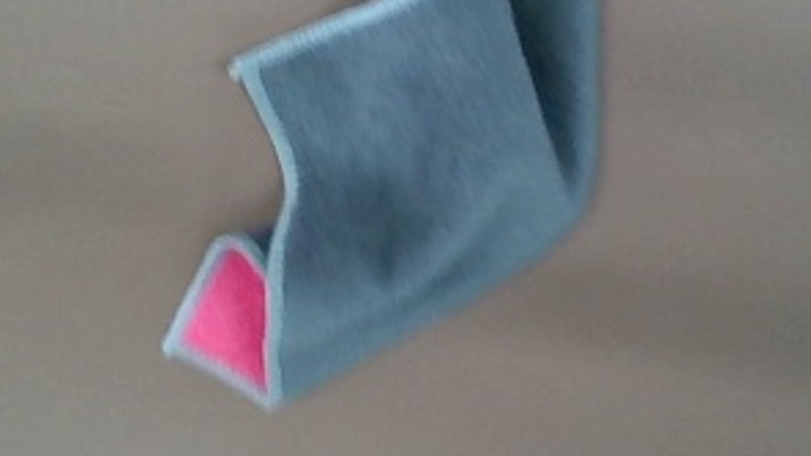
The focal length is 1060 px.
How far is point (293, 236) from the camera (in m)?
0.383
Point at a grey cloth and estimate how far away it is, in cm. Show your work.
Pixel: (432, 113)
Edges: (331, 17), (553, 243)
Size in the image = √((553 - 331)² + (243 - 17)²) = 317 px
Physical size ≈ 11.8 cm
Distance from the camera = focal length · physical size / size in the image = 1060 · 11.8 / 317 = 39.5 cm
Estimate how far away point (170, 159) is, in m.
0.407
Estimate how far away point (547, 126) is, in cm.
39.1
